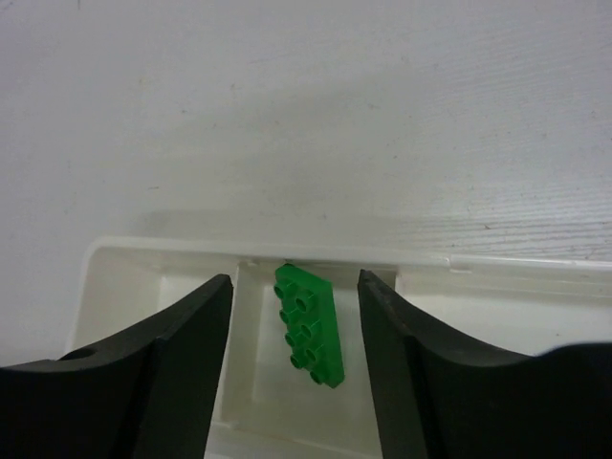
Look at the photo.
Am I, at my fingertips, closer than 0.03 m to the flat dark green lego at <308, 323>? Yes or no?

No.

